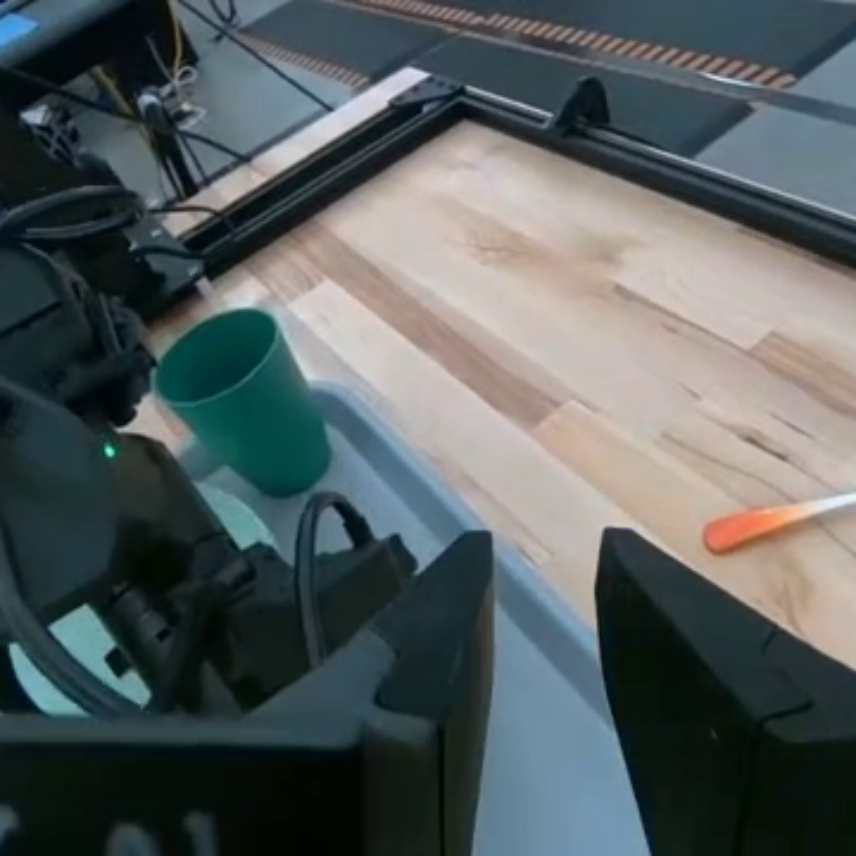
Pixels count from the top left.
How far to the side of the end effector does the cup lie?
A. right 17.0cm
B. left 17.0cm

B

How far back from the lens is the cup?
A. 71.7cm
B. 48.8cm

B

